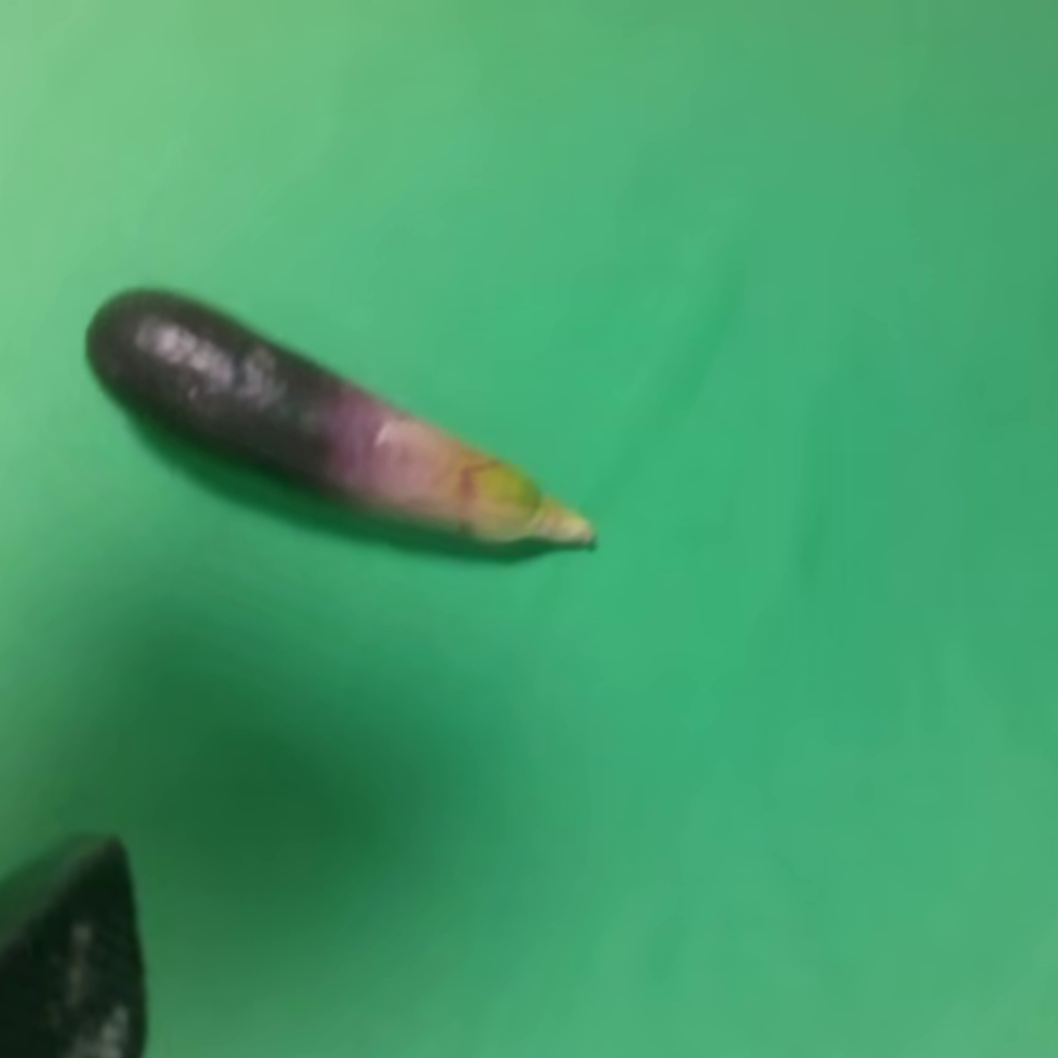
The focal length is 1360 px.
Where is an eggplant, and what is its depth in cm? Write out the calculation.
Pixel: (179, 362)
Opposite edges: (92, 322), (560, 543)
Size in the image = √((560 - 92)² + (543 - 322)²) = 518 px
Physical size ≈ 16.5 cm
Depth = focal length · physical size / size in the image = 1360 · 16.5 / 518 = 43.3 cm
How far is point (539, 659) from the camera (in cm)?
45.6
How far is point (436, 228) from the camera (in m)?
0.48
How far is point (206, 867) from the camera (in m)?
0.44
